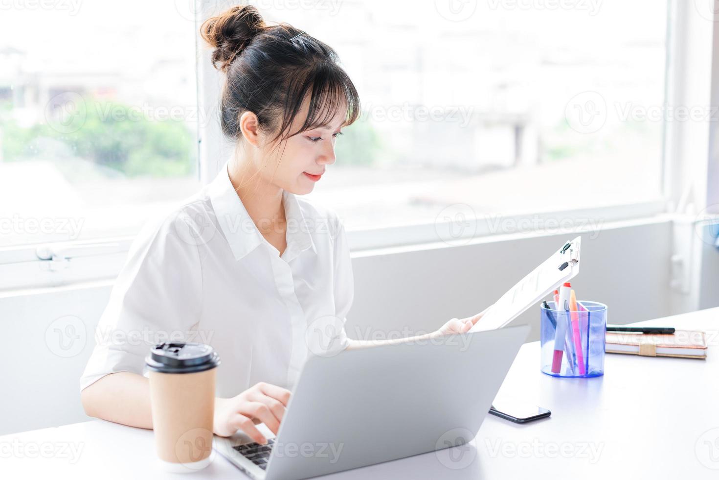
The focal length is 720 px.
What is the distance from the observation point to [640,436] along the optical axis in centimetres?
104

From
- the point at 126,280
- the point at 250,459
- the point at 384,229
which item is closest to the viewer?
the point at 250,459

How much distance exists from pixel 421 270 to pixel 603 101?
1234 mm

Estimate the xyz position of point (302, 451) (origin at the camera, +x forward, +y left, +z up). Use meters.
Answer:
(0.86, 0.07, -0.25)

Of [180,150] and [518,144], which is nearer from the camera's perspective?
[180,150]

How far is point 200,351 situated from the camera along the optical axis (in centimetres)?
89

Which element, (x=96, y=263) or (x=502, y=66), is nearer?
(x=96, y=263)

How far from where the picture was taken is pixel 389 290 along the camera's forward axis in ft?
7.22

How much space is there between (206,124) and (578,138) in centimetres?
159

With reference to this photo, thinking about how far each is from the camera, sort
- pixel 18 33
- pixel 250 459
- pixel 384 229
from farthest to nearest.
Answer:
pixel 384 229 → pixel 18 33 → pixel 250 459

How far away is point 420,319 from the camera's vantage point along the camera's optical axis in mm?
2291

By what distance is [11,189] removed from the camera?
1.79 m

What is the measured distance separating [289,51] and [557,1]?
171cm

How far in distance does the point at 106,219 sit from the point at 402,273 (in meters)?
0.87

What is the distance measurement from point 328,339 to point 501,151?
1.41 meters

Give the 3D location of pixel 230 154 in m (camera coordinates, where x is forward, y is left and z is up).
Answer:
(1.71, 0.30, 0.20)

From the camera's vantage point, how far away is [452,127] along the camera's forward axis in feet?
8.34

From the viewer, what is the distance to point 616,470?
928 mm

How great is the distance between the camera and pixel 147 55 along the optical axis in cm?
192

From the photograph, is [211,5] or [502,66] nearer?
[211,5]

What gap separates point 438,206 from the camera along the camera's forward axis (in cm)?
252

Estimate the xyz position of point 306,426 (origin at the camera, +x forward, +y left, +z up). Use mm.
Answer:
(840, 62, -217)

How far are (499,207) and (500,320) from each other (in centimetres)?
161
